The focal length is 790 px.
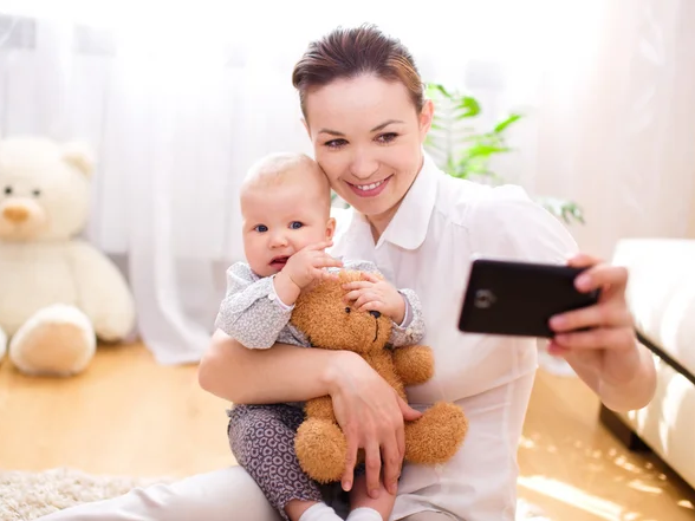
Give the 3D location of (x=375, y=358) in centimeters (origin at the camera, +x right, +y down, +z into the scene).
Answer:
(4, 15, 118)

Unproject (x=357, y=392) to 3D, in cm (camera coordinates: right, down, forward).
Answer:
(1, 19, 110)

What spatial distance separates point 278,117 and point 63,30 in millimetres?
774

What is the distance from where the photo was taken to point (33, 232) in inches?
104

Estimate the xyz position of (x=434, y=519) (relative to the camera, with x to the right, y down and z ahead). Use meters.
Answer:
(0.12, 0.37, 1.13)

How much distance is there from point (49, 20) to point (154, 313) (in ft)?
3.47

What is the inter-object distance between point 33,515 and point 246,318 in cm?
85

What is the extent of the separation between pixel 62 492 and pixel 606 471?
1.32 meters

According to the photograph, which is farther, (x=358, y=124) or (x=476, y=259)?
(x=358, y=124)

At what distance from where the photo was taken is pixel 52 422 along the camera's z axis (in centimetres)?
215

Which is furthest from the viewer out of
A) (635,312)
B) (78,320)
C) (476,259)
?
(78,320)

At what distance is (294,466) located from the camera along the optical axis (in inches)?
42.8

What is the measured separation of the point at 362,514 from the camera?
108 cm

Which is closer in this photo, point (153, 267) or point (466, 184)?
point (466, 184)

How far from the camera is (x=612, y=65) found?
2.69 m

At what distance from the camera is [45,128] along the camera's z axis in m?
2.74

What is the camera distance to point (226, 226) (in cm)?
288

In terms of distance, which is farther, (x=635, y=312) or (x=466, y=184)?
(x=635, y=312)

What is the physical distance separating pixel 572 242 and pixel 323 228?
379 mm

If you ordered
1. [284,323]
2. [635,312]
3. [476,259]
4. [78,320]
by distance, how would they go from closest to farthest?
[476,259]
[284,323]
[635,312]
[78,320]

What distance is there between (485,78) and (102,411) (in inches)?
67.0

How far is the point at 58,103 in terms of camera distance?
271 centimetres

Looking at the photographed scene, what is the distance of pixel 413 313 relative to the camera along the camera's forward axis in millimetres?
1175
